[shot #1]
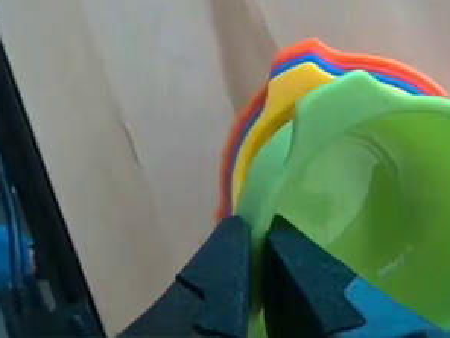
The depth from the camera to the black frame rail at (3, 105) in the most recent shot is 261 mm.
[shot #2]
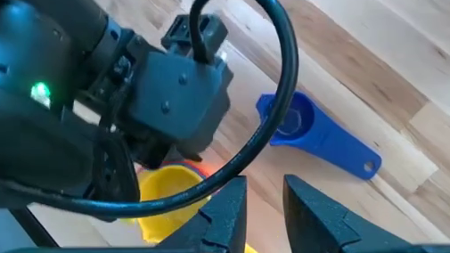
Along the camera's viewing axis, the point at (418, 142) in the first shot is 127 mm out.
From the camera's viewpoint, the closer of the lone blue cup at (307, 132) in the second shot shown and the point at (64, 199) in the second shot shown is the point at (64, 199) in the second shot shown.
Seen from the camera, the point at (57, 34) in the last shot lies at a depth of 133 mm.
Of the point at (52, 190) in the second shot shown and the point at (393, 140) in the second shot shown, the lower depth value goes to the point at (52, 190) in the second shot shown.
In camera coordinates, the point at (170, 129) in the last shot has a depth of 171 mm.
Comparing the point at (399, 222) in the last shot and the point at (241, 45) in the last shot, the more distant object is the point at (241, 45) in the last shot.
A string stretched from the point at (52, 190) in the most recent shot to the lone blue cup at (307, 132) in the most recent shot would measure 216 mm.
